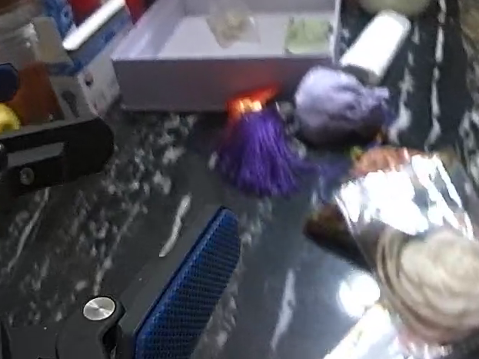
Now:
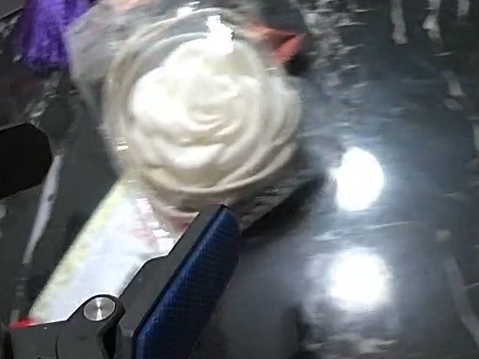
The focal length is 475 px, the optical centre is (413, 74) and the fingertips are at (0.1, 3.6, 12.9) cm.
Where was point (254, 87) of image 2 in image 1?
out of view
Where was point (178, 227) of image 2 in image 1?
[429, 344]
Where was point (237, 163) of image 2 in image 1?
[478, 313]
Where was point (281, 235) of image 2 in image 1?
out of view
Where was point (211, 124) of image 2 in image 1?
[464, 287]
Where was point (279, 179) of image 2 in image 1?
out of view
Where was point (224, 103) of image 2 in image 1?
[473, 276]
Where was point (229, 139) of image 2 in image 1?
[474, 298]
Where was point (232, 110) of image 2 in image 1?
[477, 281]
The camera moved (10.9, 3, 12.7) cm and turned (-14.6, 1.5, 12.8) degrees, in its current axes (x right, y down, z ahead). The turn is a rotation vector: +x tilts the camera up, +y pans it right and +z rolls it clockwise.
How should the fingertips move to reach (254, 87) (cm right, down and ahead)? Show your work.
In image 1: out of view, so can't triangulate
Depth by eye ≈ 15.6 cm
Right of the camera ≈ -5.4 cm
Down from the camera ≈ 0.4 cm
Offset = (right, down, depth) − fingertips = (-5.4, 0.4, 15.6) − (0.1, 3.6, 12.9) = (-5.5, -3.2, 2.7) cm
Is that point where the fingertips would close? no
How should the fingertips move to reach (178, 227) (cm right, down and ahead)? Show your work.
In image 1: (429, 344)
Lens distortion: too large to triangulate
Depth by eye ≈ 13.9 cm
Right of the camera ≈ -7.9 cm
Down from the camera ≈ 5.1 cm
Offset = (right, down, depth) − fingertips = (-7.9, 5.1, 13.9) − (0.1, 3.6, 12.9) = (-8.0, 1.5, 1.0) cm
Is that point where the fingertips would close? no
